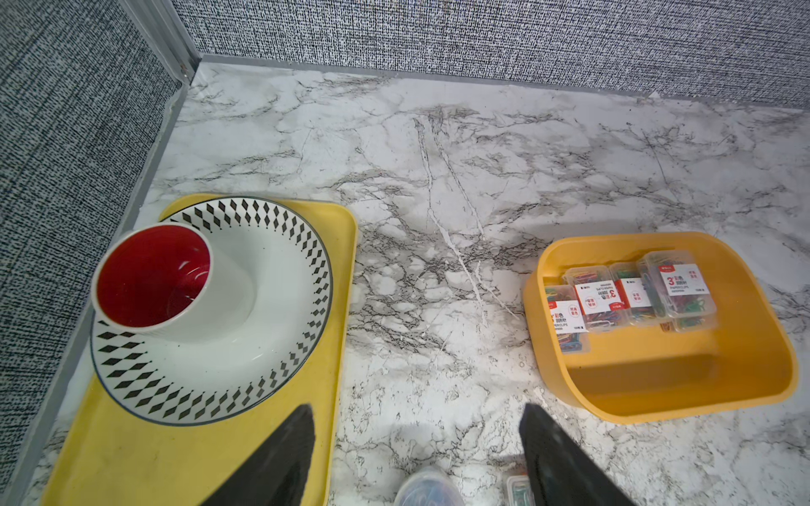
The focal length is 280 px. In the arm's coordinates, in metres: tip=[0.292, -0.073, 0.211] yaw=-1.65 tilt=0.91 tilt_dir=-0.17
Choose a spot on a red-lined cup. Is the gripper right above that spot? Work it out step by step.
Red-lined cup: pixel (154, 275)
Spot straight below the gripper: (391, 404)
Error right in the image ≈ -0.208 m
Error up in the image ≈ 0.095 m
Image right, in the arm's axes = (cos(yaw), sin(yaw)) = (cos(-1.65), sin(-1.65)) = (-0.079, -0.997)
Image up, in the arm's axes = (-sin(yaw), cos(yaw)) = (0.997, -0.079)
Move = error right * image right + error up * image up = -0.208 * (-0.079, -0.997) + 0.095 * (0.997, -0.079) = (0.111, 0.200) m
New position = tip + move = (0.292, -0.073) + (0.111, 0.200) = (0.403, 0.127) m
Length of the move = sqrt(0.111^2 + 0.200^2) = 0.229 m
Lined up (within 0.02 m)? 0.229 >= 0.02, so no
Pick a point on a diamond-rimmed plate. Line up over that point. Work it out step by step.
Diamond-rimmed plate: pixel (262, 349)
Spot straight below the gripper: (391, 404)
Error right in the image ≈ -0.126 m
Error up in the image ≈ 0.045 m
Image right, in the arm's axes = (cos(yaw), sin(yaw)) = (cos(-1.65), sin(-1.65)) = (-0.079, -0.997)
Image up, in the arm's axes = (-sin(yaw), cos(yaw)) = (0.997, -0.079)
Move = error right * image right + error up * image up = -0.126 * (-0.079, -0.997) + 0.045 * (0.997, -0.079) = (0.055, 0.122) m
New position = tip + move = (0.292, -0.073) + (0.055, 0.122) = (0.347, 0.049) m
Length of the move = sqrt(0.055^2 + 0.122^2) = 0.134 m
Lined up already (within 0.02 m)? 0.134 >= 0.02, so no
